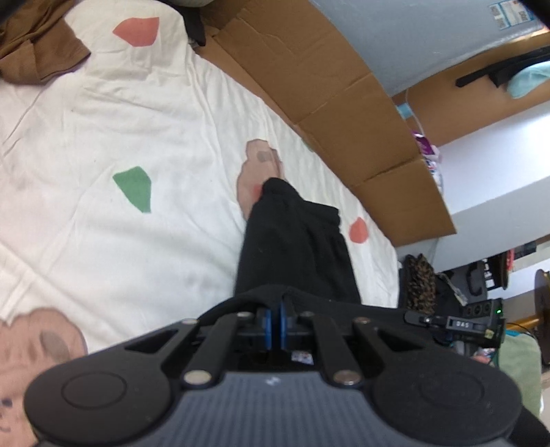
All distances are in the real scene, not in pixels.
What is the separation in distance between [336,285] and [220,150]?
0.26m

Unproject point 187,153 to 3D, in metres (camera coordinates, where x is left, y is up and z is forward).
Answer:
(0.109, 0.117, 0.301)

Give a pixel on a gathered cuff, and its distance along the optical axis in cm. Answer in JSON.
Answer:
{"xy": [325, 214], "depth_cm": 38.5}

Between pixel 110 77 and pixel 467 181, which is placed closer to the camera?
pixel 110 77

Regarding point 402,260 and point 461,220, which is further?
point 402,260

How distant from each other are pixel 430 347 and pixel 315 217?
1.051 ft

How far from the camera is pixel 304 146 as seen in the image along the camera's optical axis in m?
0.52

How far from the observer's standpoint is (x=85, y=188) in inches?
7.86

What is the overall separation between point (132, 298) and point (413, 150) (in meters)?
0.60

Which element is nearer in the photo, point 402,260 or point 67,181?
point 67,181

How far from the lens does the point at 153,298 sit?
0.23 metres

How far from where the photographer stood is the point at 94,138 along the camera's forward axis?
21.3 centimetres

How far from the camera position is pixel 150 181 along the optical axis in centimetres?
25.7

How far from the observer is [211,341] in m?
0.08

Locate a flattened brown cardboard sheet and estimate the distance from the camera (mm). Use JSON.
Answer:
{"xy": [327, 103], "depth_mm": 510}

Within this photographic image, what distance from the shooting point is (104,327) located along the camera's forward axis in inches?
7.21

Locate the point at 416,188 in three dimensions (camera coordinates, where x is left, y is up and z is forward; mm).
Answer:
(-341, 131, 527)

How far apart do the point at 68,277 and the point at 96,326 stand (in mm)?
50

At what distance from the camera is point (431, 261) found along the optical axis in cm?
68.2
